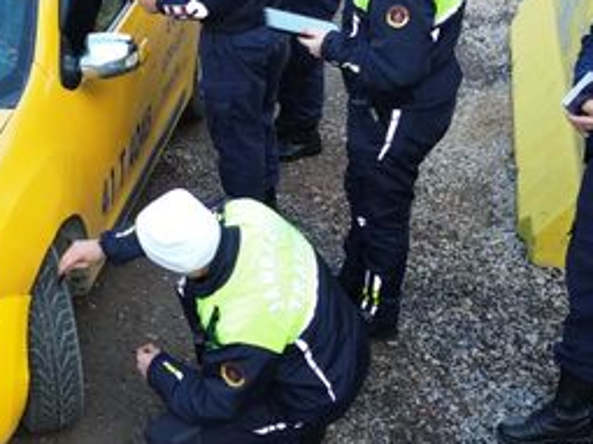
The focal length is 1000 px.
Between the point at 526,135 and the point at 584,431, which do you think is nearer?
the point at 584,431

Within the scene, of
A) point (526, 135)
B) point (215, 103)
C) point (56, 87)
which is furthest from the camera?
point (526, 135)

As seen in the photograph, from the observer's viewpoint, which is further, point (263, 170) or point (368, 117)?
point (263, 170)

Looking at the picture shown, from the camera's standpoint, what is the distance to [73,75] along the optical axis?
3.54m

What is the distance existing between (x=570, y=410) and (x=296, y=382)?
999 mm

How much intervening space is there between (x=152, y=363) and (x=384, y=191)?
1098mm

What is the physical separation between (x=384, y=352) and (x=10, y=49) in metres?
1.80

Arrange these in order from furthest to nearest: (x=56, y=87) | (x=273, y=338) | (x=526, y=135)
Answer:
1. (x=526, y=135)
2. (x=56, y=87)
3. (x=273, y=338)

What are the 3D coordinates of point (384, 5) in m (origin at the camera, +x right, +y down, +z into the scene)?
(0.28, -0.70, 3.25)

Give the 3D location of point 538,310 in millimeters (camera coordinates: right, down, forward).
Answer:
(948, 343, 4137)

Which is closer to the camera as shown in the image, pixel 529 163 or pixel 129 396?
pixel 129 396

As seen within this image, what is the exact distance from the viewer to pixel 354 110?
3623 millimetres

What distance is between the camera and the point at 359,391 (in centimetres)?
336

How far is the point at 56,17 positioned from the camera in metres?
3.54

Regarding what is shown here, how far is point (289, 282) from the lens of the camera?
291cm

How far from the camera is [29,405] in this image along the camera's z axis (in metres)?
3.26

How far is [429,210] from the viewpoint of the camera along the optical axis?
4.84 metres

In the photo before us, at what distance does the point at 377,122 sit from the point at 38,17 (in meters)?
1.27

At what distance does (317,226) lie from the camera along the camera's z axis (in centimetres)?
477

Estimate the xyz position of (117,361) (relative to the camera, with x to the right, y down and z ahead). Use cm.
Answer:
(-69, 54, 385)

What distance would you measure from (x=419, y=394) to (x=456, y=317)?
1.63 feet

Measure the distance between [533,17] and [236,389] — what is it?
11.9ft

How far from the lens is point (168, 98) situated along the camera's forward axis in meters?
4.83
